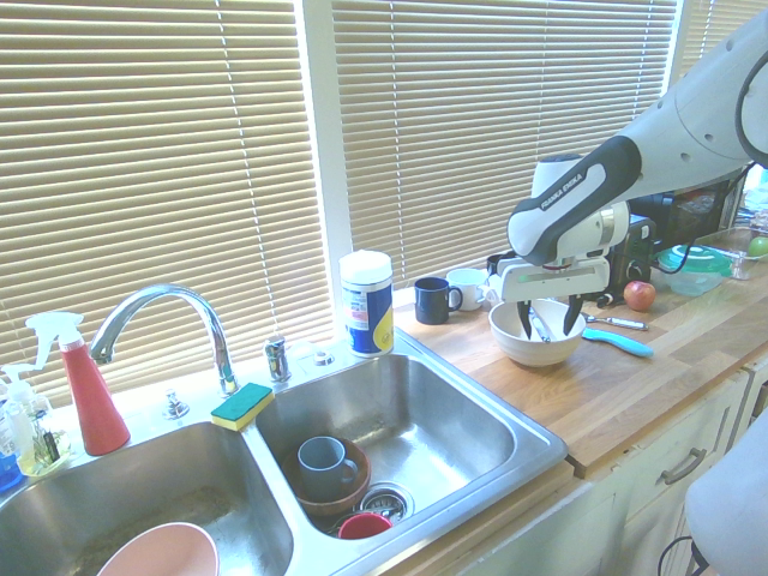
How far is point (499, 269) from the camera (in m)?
0.84
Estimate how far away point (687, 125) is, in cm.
45.7
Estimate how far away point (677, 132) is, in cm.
47.0
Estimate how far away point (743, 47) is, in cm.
39.8
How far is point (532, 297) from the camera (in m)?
0.86
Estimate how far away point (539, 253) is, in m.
0.67
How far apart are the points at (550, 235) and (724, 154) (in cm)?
21.6
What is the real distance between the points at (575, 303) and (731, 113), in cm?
49.5
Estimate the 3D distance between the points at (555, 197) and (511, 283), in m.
0.26
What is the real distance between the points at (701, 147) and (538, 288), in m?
0.42
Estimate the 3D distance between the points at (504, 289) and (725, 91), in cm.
47.5
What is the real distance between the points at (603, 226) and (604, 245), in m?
0.04
